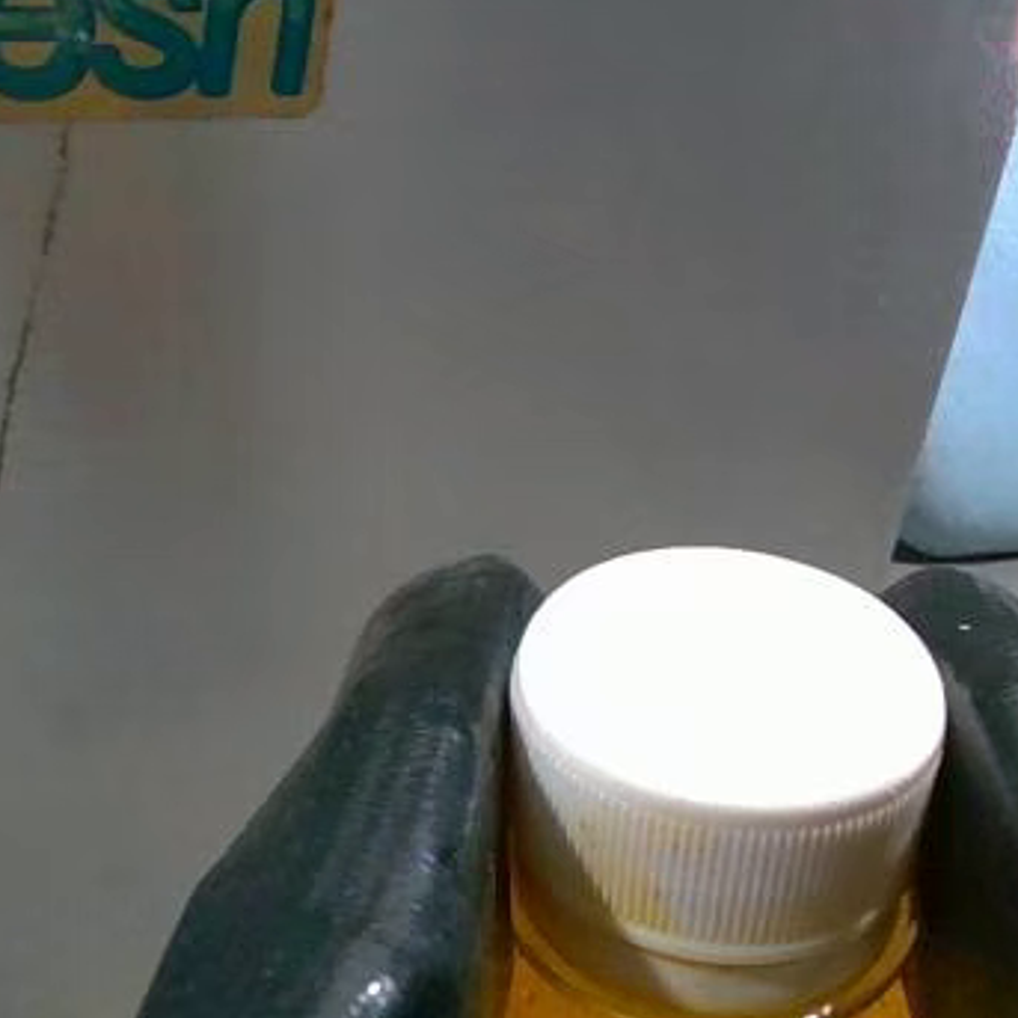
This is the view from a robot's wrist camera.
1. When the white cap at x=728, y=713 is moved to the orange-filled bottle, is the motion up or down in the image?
down
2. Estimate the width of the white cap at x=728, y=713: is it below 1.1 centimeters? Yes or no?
No.
